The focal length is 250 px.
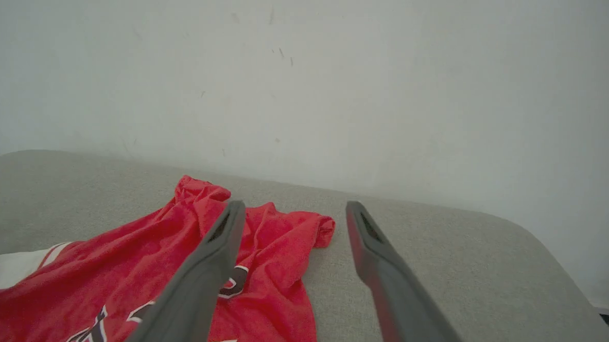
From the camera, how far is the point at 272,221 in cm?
32.4

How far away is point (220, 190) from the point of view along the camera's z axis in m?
0.358

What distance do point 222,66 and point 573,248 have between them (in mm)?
826

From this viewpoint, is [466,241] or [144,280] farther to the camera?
[466,241]

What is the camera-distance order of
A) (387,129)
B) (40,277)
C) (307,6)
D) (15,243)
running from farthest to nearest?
(387,129) > (307,6) > (15,243) > (40,277)

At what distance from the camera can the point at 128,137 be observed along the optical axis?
589mm

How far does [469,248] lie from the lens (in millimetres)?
356

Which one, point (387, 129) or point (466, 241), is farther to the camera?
point (387, 129)

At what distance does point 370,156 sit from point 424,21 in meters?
0.243

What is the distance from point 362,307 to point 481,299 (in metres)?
0.144

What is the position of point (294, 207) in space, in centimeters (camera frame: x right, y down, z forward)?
(-1.6, 5.7, 39.5)

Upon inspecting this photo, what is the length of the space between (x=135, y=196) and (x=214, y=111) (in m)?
0.226

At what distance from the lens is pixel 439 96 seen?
442 mm

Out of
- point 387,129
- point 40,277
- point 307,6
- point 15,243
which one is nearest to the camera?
point 40,277

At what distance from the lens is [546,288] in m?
0.306

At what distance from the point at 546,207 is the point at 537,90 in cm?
25.7

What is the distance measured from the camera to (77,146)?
0.632 meters

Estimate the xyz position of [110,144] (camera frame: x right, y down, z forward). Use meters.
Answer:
(-0.488, -0.066, 0.612)

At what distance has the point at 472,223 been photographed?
0.409 metres

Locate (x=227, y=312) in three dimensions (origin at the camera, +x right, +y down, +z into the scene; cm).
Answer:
(-6.7, 12.3, 21.4)

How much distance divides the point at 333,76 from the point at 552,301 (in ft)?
1.418

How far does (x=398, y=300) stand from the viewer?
0.219 feet
